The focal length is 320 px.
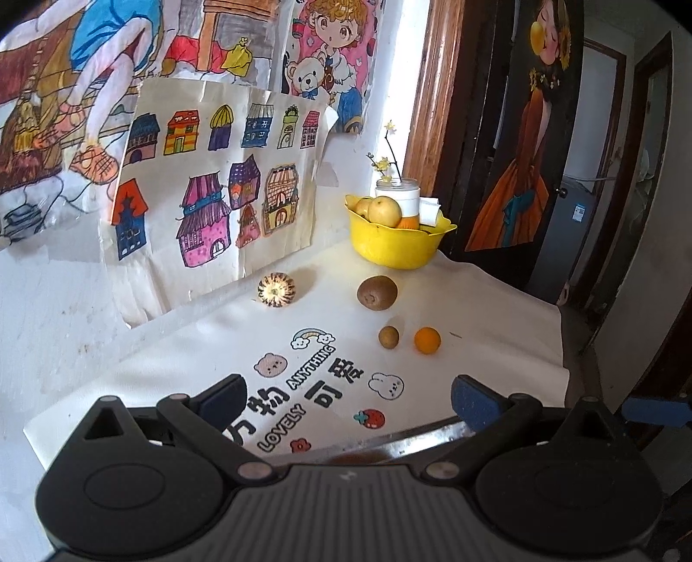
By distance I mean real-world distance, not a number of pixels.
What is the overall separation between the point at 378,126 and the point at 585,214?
165.7 centimetres

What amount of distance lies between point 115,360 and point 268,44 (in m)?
0.429

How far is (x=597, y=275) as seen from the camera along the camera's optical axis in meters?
1.897

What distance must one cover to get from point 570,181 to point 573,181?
0.355ft

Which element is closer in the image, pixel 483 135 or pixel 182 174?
pixel 182 174

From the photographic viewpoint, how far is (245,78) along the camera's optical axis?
0.303 meters

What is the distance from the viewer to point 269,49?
1.006 feet

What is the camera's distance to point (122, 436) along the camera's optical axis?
62 mm

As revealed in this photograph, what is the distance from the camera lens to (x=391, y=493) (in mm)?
52

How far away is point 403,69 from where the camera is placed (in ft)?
1.814

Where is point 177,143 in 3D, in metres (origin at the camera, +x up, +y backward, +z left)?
(0.163, -0.268, 0.177)

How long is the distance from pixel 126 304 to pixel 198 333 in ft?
0.359

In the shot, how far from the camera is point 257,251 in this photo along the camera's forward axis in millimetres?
453

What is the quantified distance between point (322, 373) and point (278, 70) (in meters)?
0.395

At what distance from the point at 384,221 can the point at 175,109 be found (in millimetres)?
360

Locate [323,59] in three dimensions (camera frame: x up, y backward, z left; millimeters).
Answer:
(378, -399, 40)

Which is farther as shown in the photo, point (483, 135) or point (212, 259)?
point (483, 135)

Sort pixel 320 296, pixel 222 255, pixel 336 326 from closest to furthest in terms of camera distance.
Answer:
1. pixel 222 255
2. pixel 336 326
3. pixel 320 296

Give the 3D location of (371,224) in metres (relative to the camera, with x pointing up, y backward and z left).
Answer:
(0.129, -0.531, -0.037)

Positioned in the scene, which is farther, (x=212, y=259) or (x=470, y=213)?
(x=470, y=213)

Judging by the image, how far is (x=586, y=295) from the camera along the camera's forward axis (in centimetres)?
199.9

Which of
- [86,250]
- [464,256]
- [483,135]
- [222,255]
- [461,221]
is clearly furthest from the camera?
[464,256]

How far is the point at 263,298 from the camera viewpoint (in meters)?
0.430
